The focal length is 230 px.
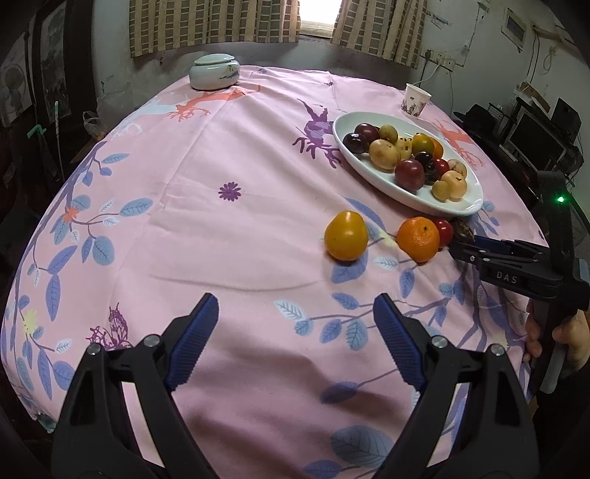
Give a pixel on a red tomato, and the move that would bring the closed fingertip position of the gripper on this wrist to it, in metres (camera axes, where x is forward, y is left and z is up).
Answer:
(444, 230), offset (0.072, -0.158, 0.038)

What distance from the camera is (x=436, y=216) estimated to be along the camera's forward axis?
0.747 ft

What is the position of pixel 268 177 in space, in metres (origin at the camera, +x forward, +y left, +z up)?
(0.255, 0.031, 0.065)

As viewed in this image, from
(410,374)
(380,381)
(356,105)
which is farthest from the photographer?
(356,105)

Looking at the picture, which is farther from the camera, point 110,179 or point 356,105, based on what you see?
point 356,105

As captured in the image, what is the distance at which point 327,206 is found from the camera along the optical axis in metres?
0.233

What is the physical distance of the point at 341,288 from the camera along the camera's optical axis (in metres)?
0.178

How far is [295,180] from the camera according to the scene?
0.253 metres

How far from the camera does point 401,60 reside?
77.9 centimetres

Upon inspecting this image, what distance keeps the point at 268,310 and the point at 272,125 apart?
289 millimetres

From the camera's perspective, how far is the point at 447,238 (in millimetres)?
202

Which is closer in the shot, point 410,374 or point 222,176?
point 410,374

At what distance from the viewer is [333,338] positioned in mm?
152

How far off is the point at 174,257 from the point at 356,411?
0.612ft

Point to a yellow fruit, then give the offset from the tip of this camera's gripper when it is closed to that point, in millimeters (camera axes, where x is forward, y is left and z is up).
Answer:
(346, 235), offset (47, -42, 33)

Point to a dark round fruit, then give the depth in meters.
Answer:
[462, 228], 0.214 meters

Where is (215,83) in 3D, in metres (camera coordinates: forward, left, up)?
(0.447, 0.197, 0.372)

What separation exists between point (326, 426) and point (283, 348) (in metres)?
0.064

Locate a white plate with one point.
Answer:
(382, 176)

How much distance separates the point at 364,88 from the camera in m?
0.564

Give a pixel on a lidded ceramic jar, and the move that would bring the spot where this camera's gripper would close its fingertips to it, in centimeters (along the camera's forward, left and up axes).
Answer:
(214, 72), offset (29.2, 19.6, 42.9)

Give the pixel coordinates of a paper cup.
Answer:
(415, 99)

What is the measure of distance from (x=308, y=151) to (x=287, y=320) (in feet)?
0.709
